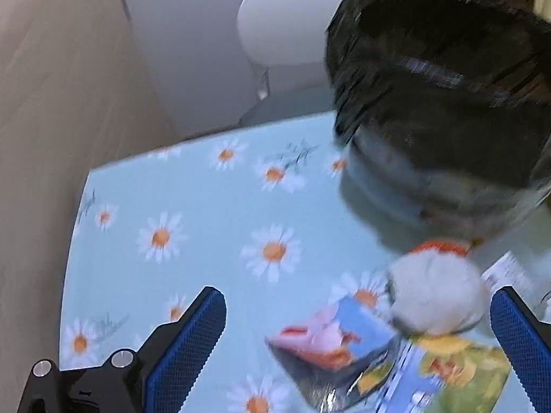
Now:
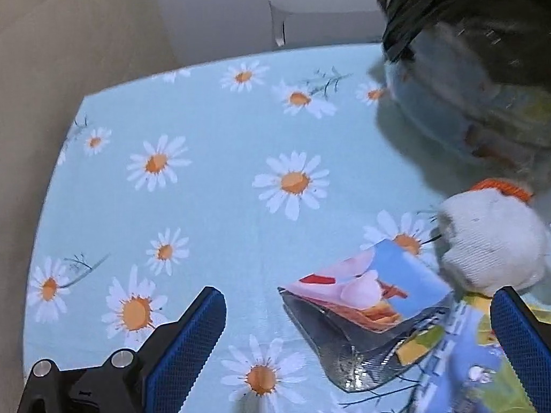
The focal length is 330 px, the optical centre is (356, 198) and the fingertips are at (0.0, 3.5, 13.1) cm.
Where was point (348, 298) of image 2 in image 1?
[316, 344]
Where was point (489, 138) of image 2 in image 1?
[428, 206]
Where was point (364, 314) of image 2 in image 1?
[327, 356]
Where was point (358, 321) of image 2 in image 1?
[323, 362]
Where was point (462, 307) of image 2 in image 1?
[408, 345]
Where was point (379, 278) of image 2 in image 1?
[340, 327]
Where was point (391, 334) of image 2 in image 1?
[351, 369]
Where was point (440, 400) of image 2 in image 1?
out of view
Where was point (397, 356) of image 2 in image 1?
[358, 386]
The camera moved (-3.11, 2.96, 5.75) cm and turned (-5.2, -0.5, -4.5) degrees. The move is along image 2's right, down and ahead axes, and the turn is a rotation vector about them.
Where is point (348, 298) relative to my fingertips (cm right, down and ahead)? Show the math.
In image 1: (316, 344)
Lens distortion: too large to triangulate
Depth by eye: about 17.9 cm
Right of the camera: about -0.4 cm
Down from the camera: about 5.6 cm
From the fingertips = (right, down, depth) - fingertips = (-0.4, 5.6, 17.9) - (0.0, 3.5, 13.1) = (-0.4, 2.1, 4.8) cm
Is that point where the fingertips would close? no
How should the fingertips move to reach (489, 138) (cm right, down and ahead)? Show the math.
In image 1: (428, 206)
Lens distortion: too large to triangulate
Depth by eye: about 21.4 cm
Right of the camera: about 9.3 cm
Down from the camera: about -4.2 cm
From the fingertips = (right, down, depth) - fingertips = (9.3, -4.2, 21.4) - (0.0, 3.5, 13.1) = (9.3, -7.7, 8.3) cm
Is that point where the fingertips would close? no
